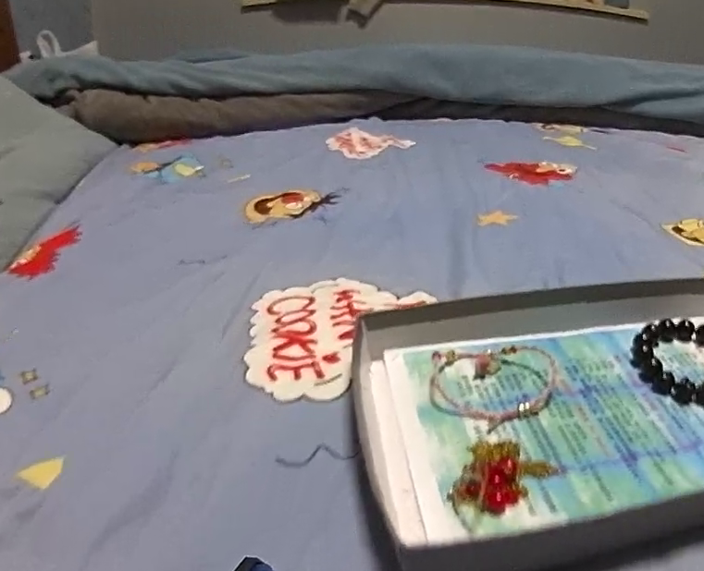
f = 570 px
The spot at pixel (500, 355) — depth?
0.36 meters

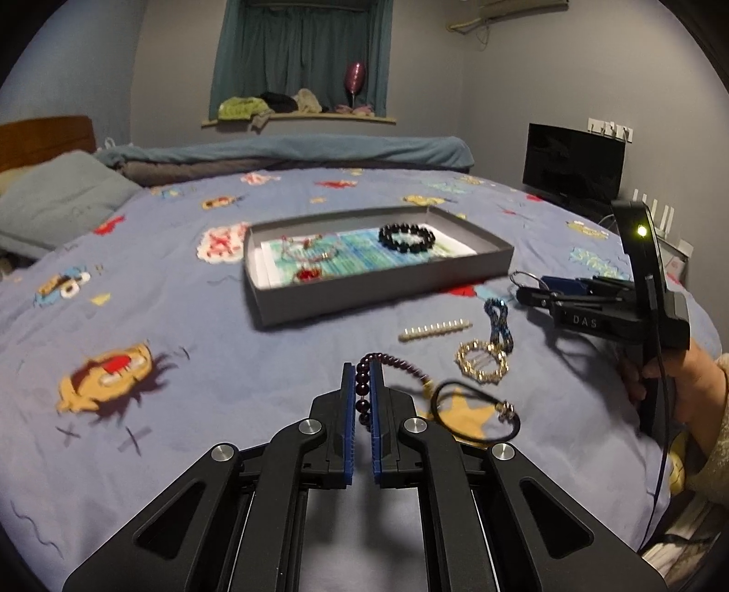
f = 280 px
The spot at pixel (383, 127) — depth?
2.16 meters

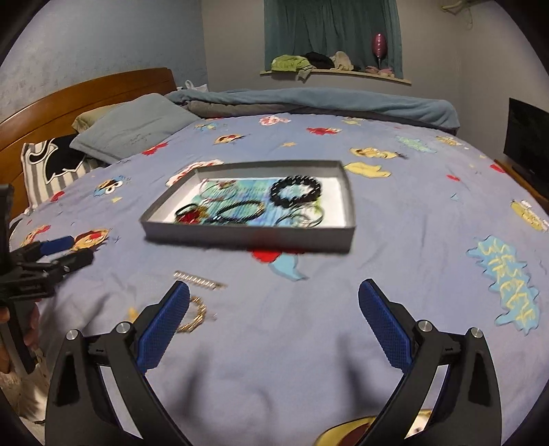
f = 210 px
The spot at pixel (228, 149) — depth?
0.60 meters

